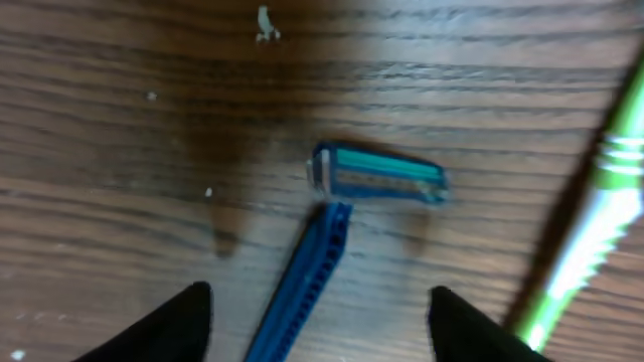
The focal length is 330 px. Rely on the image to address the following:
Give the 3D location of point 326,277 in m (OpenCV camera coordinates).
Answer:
(0.001, 0.030, 0.102)

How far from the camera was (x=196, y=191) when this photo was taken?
0.096 m

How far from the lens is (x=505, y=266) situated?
11.0 centimetres

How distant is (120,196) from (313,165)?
5.8 centimetres

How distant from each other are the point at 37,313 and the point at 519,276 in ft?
0.563

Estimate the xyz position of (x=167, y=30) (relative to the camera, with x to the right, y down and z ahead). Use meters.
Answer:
(-0.037, -0.036, 0.076)

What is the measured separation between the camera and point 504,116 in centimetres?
8.7

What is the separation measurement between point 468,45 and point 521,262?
75 mm

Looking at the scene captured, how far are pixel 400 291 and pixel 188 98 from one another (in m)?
0.091

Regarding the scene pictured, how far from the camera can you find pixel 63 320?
0.119m

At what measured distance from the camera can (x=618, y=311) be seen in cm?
12.0

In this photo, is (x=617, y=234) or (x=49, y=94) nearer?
(x=49, y=94)

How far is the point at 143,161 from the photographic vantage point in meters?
0.091

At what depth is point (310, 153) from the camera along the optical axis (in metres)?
0.091

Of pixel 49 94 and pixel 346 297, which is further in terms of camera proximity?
pixel 346 297

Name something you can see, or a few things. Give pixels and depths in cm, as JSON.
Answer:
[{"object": "razor", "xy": [377, 173], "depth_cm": 9.1}, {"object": "green toothbrush", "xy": [591, 233], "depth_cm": 9.5}]

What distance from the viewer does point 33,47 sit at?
0.255 ft
